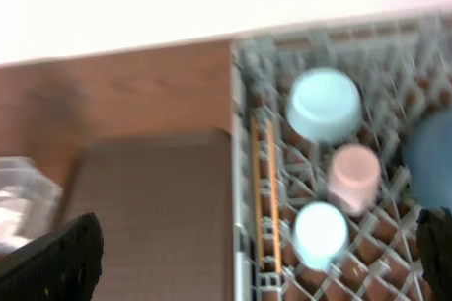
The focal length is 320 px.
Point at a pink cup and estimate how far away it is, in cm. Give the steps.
Position in the image: (355, 166)
Edge pixels: (329, 173), (378, 186)
Size in the image = √((378 − 329)² + (186 − 173)²) = 51 px
Actual size ≈ 6.2 cm
Distance from the camera = focal length × actual size / size in the image = 320 × 6.2 / 51 = 38.9 cm
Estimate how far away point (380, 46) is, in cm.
56.6
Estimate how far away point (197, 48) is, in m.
0.705
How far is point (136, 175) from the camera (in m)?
0.556
